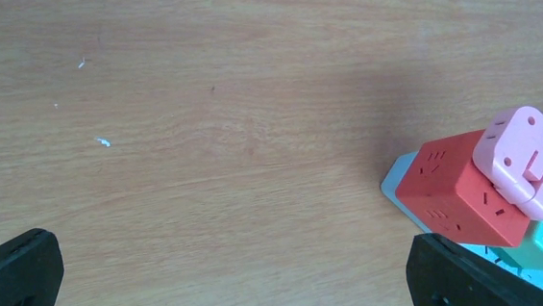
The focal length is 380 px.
side shift to align with the pink block located at <507, 154> ... right by 17 cm
end effector approach offset of the pink block located at <507, 154> ... 13 cm
